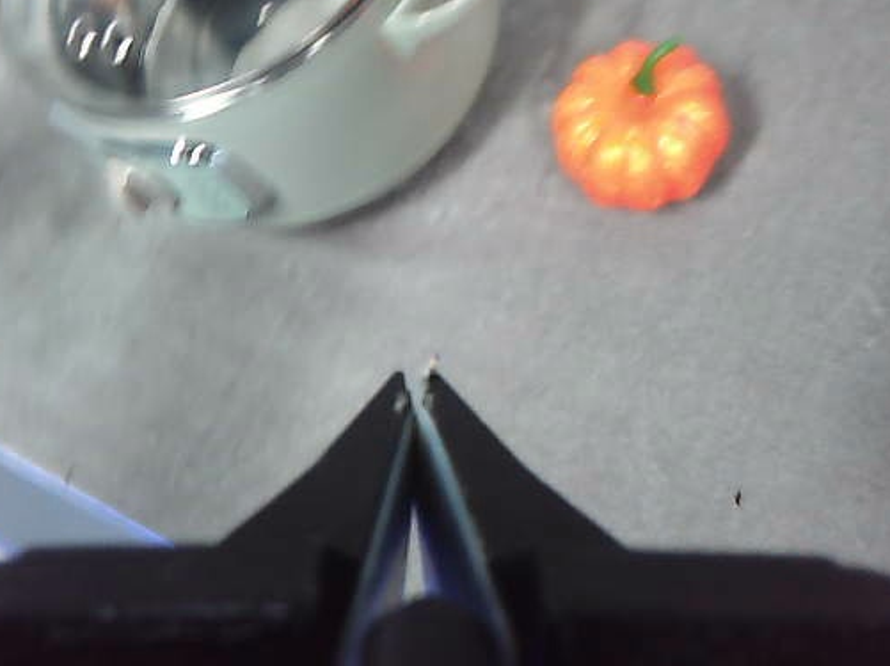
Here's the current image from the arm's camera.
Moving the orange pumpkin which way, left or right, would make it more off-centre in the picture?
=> right
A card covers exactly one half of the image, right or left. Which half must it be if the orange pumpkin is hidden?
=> right
